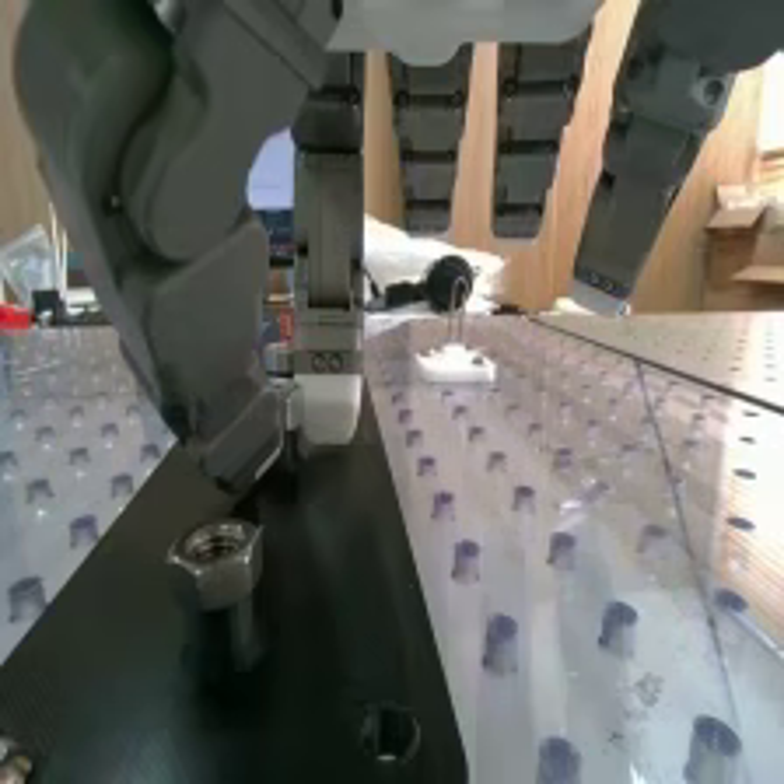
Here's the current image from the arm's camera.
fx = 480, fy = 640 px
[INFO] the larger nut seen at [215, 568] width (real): 0.5 inches
